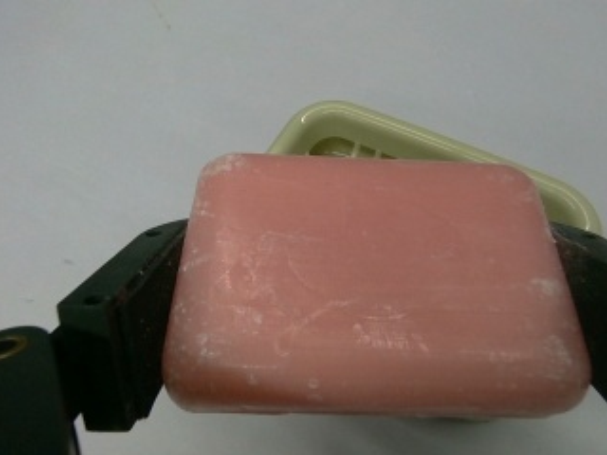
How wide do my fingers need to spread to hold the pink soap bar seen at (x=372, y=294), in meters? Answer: 0.048 meters
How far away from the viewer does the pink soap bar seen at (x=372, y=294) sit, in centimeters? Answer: 7.1 centimeters
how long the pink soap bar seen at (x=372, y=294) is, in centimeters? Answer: 7.0 centimeters
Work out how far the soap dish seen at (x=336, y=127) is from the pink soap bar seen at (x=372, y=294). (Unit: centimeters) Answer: 11.5 centimeters
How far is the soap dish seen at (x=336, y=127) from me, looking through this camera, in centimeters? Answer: 17.3 centimeters
